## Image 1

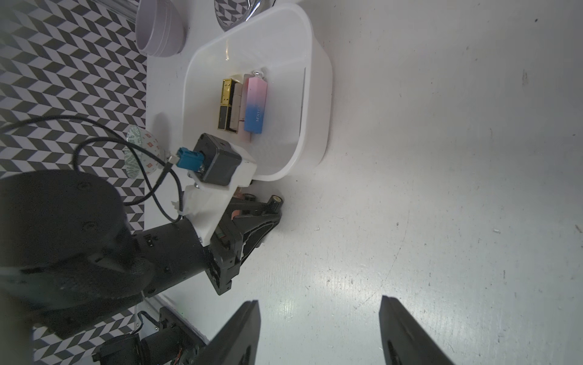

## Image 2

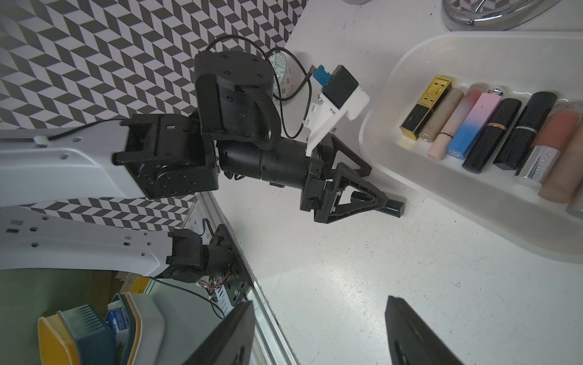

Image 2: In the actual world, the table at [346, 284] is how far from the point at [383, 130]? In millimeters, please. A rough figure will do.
221 mm.
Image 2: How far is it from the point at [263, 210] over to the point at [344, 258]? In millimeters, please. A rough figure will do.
215 mm.
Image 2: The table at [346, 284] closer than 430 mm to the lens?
Yes.
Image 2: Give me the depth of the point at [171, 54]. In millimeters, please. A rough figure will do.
475 mm.
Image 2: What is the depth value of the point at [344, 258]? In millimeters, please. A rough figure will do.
314 mm.
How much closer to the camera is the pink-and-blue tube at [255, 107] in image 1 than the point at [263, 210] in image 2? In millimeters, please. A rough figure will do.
160 mm.
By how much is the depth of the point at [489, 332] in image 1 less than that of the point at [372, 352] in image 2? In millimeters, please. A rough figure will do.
100 mm.
